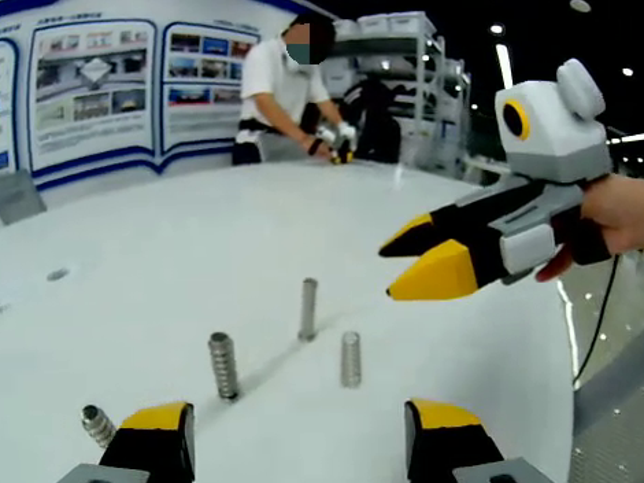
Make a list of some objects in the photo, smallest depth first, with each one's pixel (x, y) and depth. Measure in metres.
1. metal bolt: [96, 423]; 0.108 m
2. metal bolt: [221, 347]; 0.169 m
3. metal bolt: [351, 362]; 0.219 m
4. metal bolt: [310, 286]; 0.231 m
5. white storage box: [344, 28]; 1.888 m
6. white storage box: [339, 76]; 2.218 m

